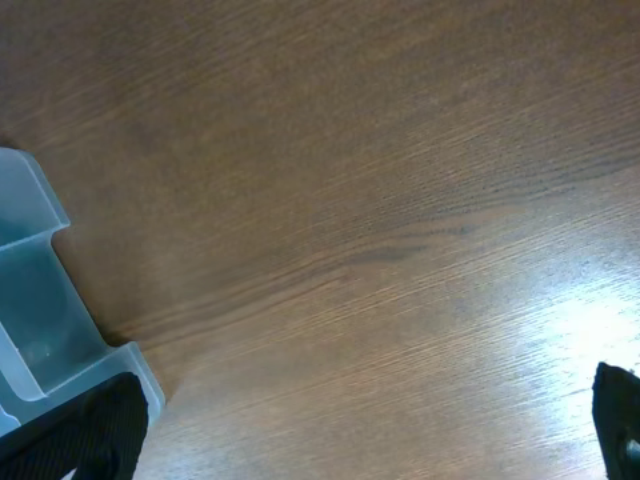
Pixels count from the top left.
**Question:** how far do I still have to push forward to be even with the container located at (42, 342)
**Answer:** Approx. 16.1 centimetres.

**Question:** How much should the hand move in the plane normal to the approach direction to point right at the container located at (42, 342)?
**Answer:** It's 21.0 centimetres left and 11.3 centimetres down.

